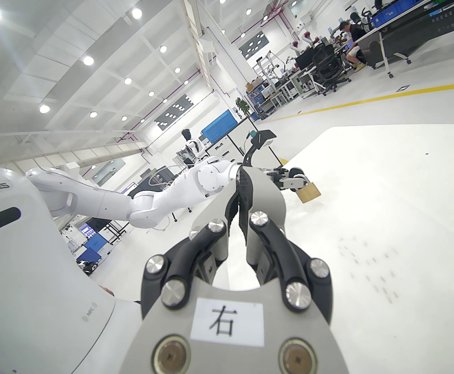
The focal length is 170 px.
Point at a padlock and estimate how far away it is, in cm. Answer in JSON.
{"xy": [309, 193], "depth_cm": 37.9}
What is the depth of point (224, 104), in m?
6.026
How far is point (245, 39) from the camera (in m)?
5.616
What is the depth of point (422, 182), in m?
0.278
